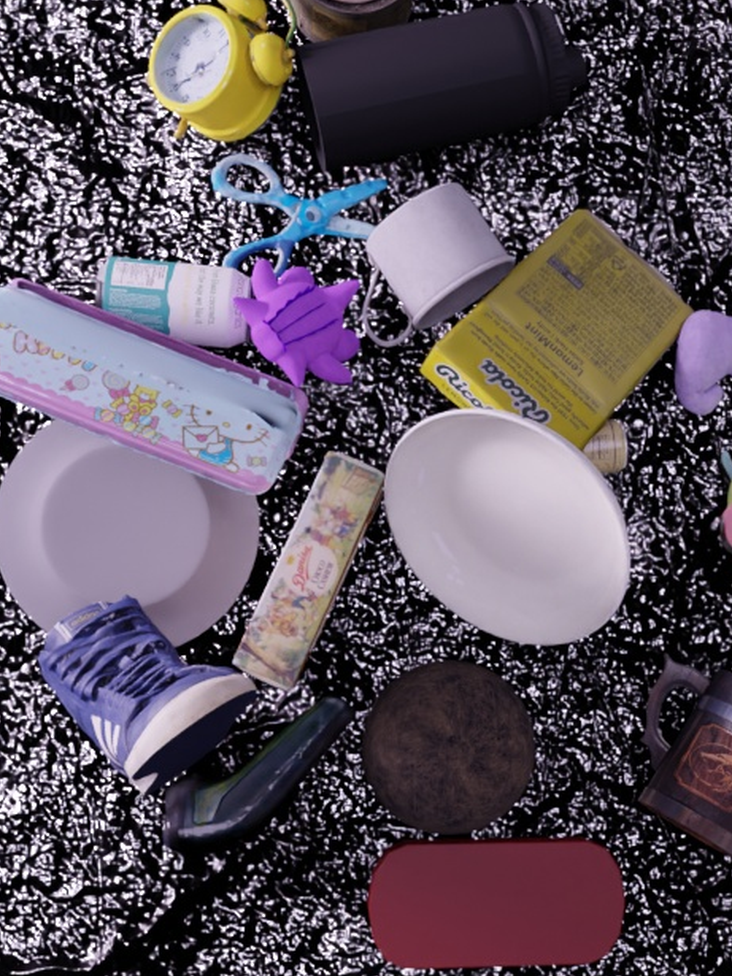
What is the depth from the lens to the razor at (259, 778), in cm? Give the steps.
Opposite edges: (164, 825), (351, 718)
Actual size across the line of sight ≈ 14.5 cm
Size in pixels = sqrt((351 - 164)^2 + (825 - 718)^2) = 215 px
Focal length ≈ 1460 px
Distance = focal length * actual size / size in pixels = 1460 * 14.5 / 215 = 98.5 cm
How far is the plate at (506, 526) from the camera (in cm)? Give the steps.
Opposite edges: (388, 523), (625, 523)
Actual size across the line of sight ≈ 15.9 cm
Size in pixels = 625 - 388 = 237 px
Distance = focal length * actual size / size in pixels = 1460 * 15.9 / 237 = 97.9 cm
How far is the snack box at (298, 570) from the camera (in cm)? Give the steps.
Opposite edges: (361, 462), (258, 680)
Actual size across the line of sight ≈ 15.7 cm
Size in pixels = sqrt((361 - 258)^2 + (680 - 462)^2) = 241 px
Distance = focal length * actual size / size in pixels = 1460 * 15.7 / 241 = 95.1 cm
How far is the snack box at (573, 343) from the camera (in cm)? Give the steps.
Opposite edges: (614, 233), (458, 406)
Actual size across the line of sight ≈ 16.3 cm
Size in pixels = sqrt((614 - 458)^2 + (406 - 233)^2) = 233 px
Distance = focal length * actual size / size in pixels = 1460 * 16.3 / 233 = 102.1 cm
